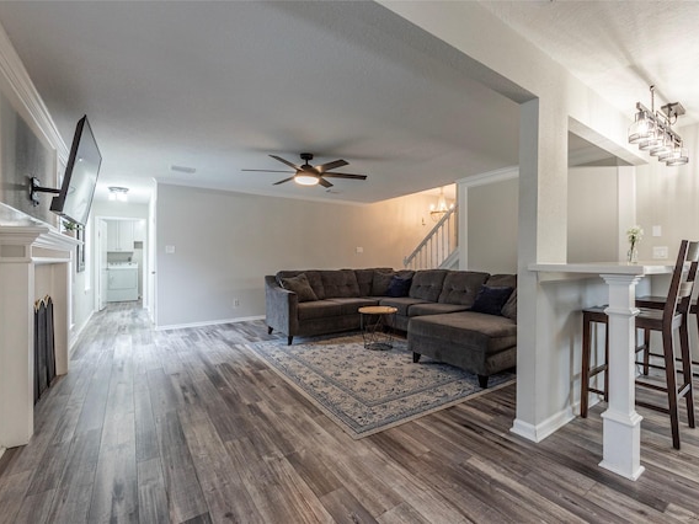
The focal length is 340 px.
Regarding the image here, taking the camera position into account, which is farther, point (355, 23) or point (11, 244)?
point (11, 244)

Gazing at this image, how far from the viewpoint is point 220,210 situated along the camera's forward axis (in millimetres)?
5714

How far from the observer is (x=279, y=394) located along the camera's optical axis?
107 inches

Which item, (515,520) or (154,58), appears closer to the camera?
(515,520)

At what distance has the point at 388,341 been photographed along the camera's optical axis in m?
4.33

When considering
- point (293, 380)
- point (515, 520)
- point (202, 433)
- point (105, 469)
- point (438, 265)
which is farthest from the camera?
point (438, 265)

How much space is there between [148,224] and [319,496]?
24.7ft

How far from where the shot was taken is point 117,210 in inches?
291

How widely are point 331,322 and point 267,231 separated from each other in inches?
93.2

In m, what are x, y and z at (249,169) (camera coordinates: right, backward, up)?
(-1.32, -4.57, 1.23)

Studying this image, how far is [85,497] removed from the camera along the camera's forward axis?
1585mm

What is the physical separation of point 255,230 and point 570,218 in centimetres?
469

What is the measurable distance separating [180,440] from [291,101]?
2422mm

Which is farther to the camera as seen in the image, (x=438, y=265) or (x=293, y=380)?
(x=438, y=265)

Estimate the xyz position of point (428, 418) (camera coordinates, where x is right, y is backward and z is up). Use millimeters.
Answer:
(534, -2257, -1049)

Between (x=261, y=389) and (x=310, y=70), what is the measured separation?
2.41 metres

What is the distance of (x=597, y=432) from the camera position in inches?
80.0

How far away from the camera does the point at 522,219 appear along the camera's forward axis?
6.76ft

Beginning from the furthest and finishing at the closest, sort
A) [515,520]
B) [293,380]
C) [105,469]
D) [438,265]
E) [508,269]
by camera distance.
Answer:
[438,265]
[508,269]
[293,380]
[105,469]
[515,520]

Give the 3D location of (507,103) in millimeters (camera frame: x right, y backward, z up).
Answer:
(1232, -2597, 1229)

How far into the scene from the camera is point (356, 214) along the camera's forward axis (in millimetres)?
7117

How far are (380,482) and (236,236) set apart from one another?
16.1 ft

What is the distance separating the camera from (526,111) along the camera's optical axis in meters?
2.05
